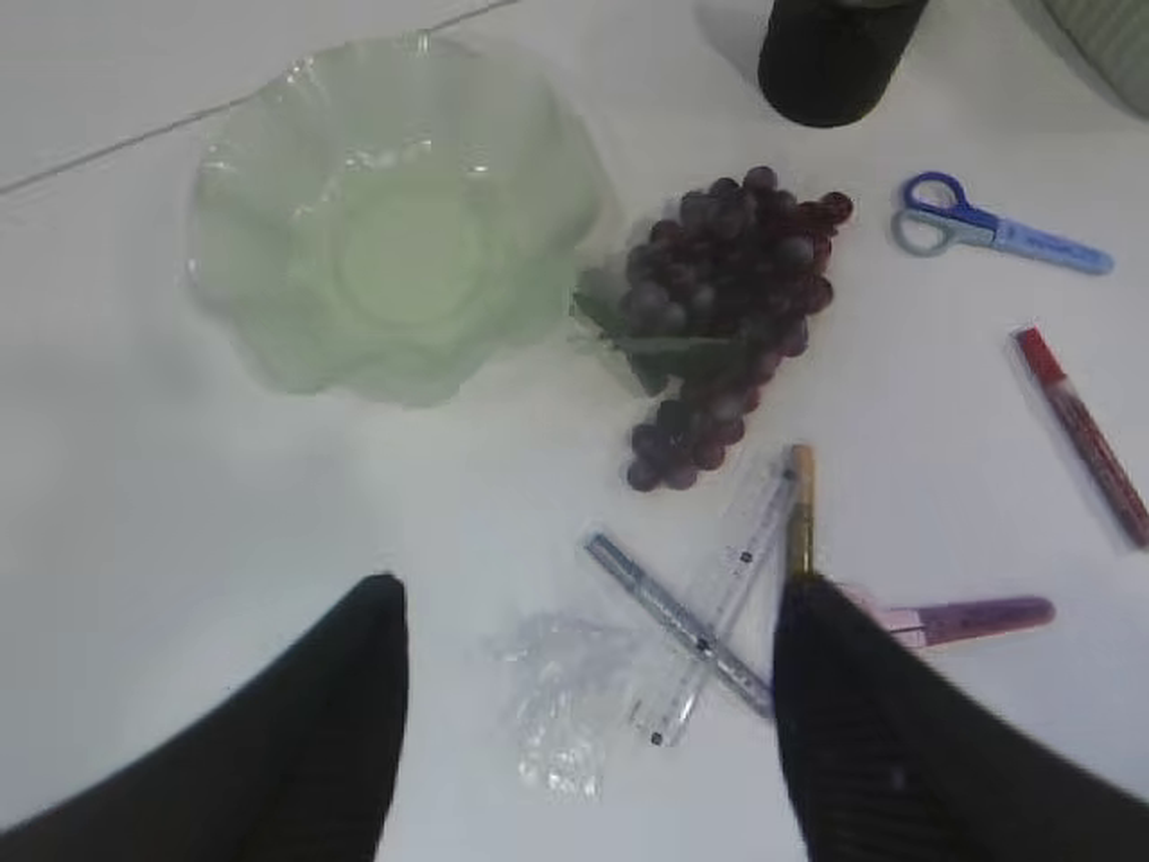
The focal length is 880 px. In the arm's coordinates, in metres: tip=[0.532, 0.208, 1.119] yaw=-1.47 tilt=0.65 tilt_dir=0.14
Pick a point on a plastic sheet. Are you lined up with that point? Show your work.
Plastic sheet: pixel (573, 699)
Spot straight below the gripper: (601, 653)
Gap right in the picture ≈ -0.013 m
Gap up in the picture ≈ -0.023 m
Picture right, in the arm's axes = (cos(yaw), sin(yaw)) = (cos(-1.47), sin(-1.47)) = (0.101, -0.995)
Picture up, in the arm's axes = (-sin(yaw), cos(yaw)) = (0.995, 0.101)
Move = gap right * picture right + gap up * picture up = -0.013 * (0.101, -0.995) + (-0.023) * (0.995, 0.101) = (-0.024, 0.011) m
New position = tip + move = (0.532, 0.208) + (-0.024, 0.011) = (0.508, 0.219) m
Distance to move = sqrt((-0.024)^2 + 0.011^2) = 0.026 m
Lined up (within 0.02 m)? 0.026 >= 0.02, so no
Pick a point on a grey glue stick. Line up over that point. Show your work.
Grey glue stick: pixel (675, 620)
Spot straight below the gripper: (601, 653)
Gap right in the picture ≈ 0.039 m
Gap up in the picture ≈ 0.016 m
Picture right, in the arm's axes = (cos(yaw), sin(yaw)) = (cos(-1.47), sin(-1.47)) = (0.101, -0.995)
Picture up, in the arm's axes = (-sin(yaw), cos(yaw)) = (0.995, 0.101)
Move = gap right * picture right + gap up * picture up = 0.039 * (0.101, -0.995) + 0.016 * (0.995, 0.101) = (0.020, -0.037) m
New position = tip + move = (0.532, 0.208) + (0.020, -0.037) = (0.552, 0.171) m
Distance to move = sqrt(0.020^2 + (-0.037)^2) = 0.042 m
Already lined up (within 0.02 m)? 0.042 >= 0.02, so no
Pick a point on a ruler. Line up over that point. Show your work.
Ruler: pixel (719, 604)
Spot straight below the gripper: (601, 653)
Gap right in the picture ≈ 0.062 m
Gap up in the picture ≈ 0.026 m
Picture right, in the arm's axes = (cos(yaw), sin(yaw)) = (cos(-1.47), sin(-1.47)) = (0.101, -0.995)
Picture up, in the arm's axes = (-sin(yaw), cos(yaw)) = (0.995, 0.101)
Move = gap right * picture right + gap up * picture up = 0.062 * (0.101, -0.995) + 0.026 * (0.995, 0.101) = (0.032, -0.059) m
New position = tip + move = (0.532, 0.208) + (0.032, -0.059) = (0.564, 0.149) m
Distance to move = sqrt(0.032^2 + (-0.059)^2) = 0.067 m
Already lined up (within 0.02 m)? 0.067 >= 0.02, so no
